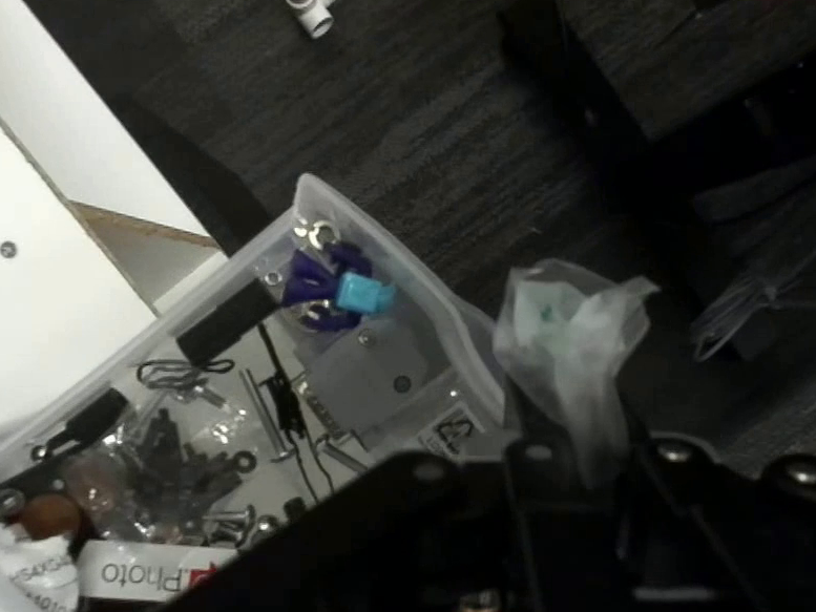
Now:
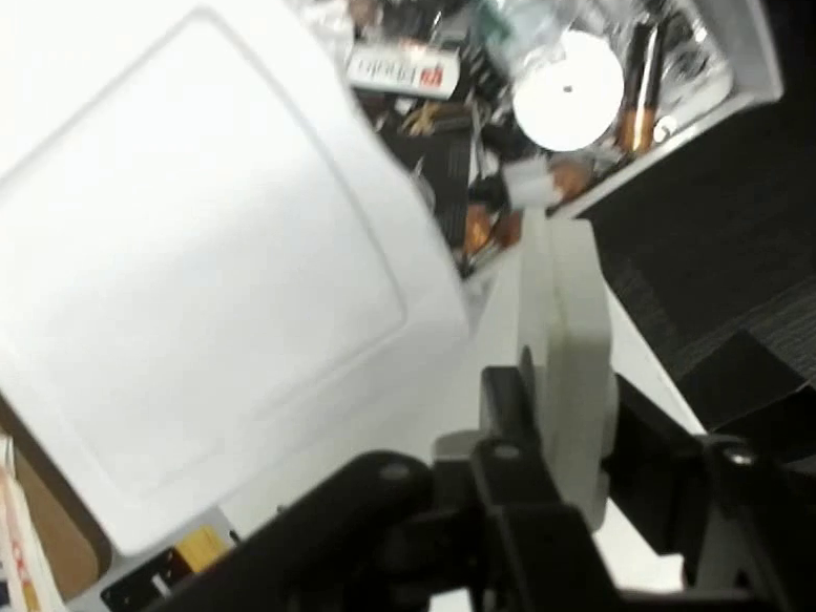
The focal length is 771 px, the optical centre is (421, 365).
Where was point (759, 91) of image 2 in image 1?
hidden
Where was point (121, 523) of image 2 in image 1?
out of view
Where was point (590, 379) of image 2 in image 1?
moved
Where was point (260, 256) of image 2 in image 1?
out of view
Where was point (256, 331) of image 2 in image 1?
out of view
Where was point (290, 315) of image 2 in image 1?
out of view
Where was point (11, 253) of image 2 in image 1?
out of view
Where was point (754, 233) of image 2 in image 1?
hidden
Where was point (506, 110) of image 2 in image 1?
hidden
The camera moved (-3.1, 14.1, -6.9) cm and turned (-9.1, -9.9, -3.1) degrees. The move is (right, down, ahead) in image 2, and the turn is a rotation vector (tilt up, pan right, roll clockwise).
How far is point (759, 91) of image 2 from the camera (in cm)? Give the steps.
Match in image 1: hidden, so can't triangulate
Depth: about 29.0 cm
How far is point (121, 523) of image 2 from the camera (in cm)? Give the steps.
Match in image 1: out of view, so can't triangulate
Depth: about 35.4 cm
